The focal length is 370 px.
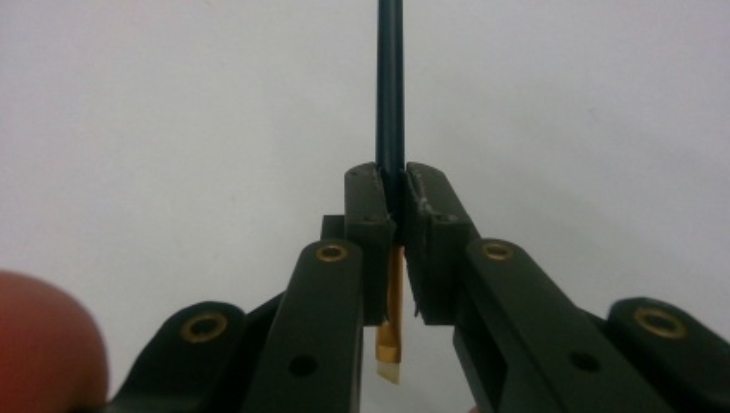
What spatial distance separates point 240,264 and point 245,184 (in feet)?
0.134

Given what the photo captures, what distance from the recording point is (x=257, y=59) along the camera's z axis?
221 mm

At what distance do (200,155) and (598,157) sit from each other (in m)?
0.201

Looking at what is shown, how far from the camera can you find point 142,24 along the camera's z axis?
239 mm

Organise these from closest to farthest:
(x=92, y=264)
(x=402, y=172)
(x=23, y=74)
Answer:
(x=402, y=172) < (x=92, y=264) < (x=23, y=74)

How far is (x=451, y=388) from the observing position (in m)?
0.146

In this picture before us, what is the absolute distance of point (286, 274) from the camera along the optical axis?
0.555 feet

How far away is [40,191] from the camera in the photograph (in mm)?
194

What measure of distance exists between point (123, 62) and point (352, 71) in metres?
0.142

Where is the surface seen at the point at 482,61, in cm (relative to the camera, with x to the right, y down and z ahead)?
(6.7, -8.3, 21.0)

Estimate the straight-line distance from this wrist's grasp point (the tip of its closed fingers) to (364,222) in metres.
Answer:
0.032

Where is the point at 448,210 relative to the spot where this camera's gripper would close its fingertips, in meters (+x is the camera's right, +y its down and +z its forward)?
(0.010, -0.008, -0.027)

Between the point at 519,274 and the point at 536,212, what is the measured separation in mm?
114

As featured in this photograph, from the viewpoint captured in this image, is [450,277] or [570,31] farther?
[570,31]

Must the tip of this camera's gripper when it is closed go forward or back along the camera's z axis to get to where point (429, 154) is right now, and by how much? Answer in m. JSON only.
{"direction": "forward", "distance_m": 0.076}

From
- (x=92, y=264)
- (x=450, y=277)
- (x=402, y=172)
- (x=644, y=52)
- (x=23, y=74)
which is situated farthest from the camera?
(x=23, y=74)

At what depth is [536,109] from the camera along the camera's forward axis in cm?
19.5

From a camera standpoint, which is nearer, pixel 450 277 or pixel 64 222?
pixel 450 277

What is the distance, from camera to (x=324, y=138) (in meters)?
0.196

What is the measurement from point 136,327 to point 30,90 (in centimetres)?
16.9

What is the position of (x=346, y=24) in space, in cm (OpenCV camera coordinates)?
(-1.0, -11.2, 22.8)

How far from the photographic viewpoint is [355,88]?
0.682 ft

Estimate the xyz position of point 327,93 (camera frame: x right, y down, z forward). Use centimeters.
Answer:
(-2.0, -6.3, 20.8)

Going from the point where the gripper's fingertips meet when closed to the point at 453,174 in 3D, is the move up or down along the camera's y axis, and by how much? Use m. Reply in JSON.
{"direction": "up", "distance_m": 0.024}

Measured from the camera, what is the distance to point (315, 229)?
0.580ft

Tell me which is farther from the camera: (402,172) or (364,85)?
(364,85)

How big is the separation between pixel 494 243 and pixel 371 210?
1.11 inches
